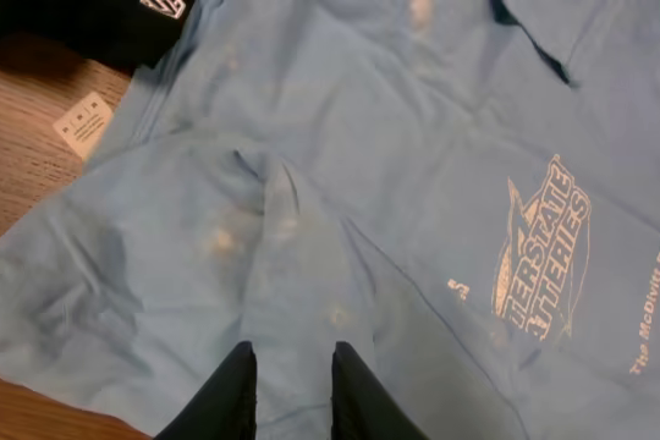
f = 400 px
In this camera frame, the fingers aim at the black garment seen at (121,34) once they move up.
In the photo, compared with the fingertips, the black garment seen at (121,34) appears higher.
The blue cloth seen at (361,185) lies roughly 12.7 cm from the fingertips.
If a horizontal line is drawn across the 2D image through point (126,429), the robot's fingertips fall above it.
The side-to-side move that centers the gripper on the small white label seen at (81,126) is 10.2 cm left.
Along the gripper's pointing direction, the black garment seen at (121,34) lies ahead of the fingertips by 12.4 cm.
